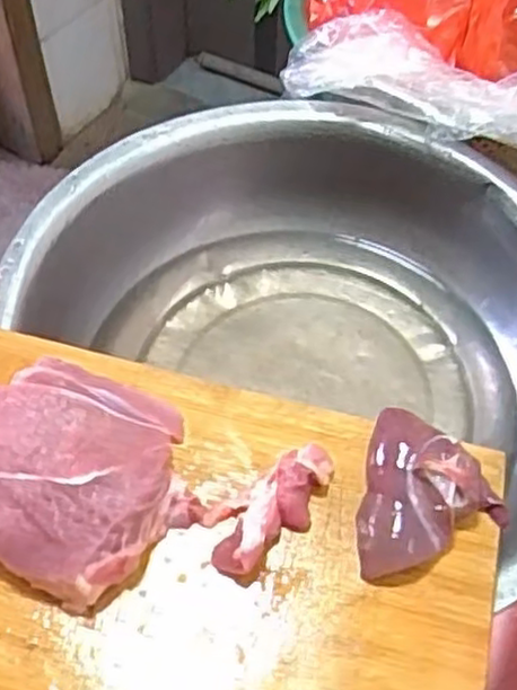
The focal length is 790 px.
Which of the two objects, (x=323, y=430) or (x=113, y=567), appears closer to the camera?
(x=113, y=567)

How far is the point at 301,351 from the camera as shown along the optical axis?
2.180 feet

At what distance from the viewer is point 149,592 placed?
1.348 ft

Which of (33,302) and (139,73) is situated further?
(139,73)

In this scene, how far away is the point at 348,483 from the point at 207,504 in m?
0.08

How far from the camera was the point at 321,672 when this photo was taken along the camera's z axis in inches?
15.38

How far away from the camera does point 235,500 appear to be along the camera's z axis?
0.44 meters

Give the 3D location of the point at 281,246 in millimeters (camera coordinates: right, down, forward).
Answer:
(21, -88, 704)

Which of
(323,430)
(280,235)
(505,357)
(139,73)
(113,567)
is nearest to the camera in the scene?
(113,567)

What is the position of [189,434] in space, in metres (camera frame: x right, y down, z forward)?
(-0.040, 0.051, 0.464)

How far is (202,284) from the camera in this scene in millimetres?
682

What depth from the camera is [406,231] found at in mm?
691

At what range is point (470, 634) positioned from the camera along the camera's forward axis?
0.40 m

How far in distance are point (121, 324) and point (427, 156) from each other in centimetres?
29.3

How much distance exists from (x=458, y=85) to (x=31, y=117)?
1187 millimetres

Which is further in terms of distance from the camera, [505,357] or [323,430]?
[505,357]

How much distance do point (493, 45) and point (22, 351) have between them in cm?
52.9

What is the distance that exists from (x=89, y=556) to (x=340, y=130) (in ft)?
1.42

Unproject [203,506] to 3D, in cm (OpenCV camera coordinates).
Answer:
(-2.9, 8.7, 43.5)

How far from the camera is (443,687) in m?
0.39

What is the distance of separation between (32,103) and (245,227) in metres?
1.05

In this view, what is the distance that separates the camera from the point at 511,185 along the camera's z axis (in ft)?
2.04

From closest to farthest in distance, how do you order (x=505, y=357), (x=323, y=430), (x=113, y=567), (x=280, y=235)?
1. (x=113, y=567)
2. (x=323, y=430)
3. (x=505, y=357)
4. (x=280, y=235)
